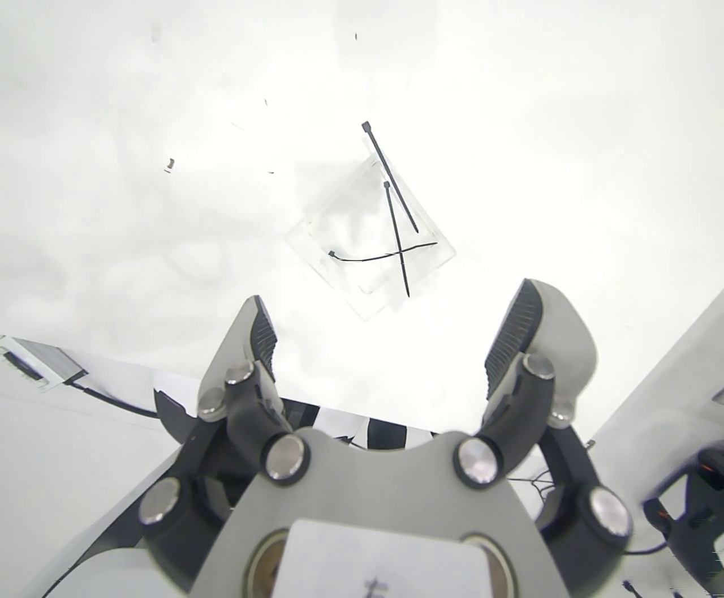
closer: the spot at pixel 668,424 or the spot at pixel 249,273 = The spot at pixel 249,273
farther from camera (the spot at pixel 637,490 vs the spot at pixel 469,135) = The spot at pixel 637,490
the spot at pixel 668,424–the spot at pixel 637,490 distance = 55.8 cm
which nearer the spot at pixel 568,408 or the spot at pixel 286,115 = The spot at pixel 568,408
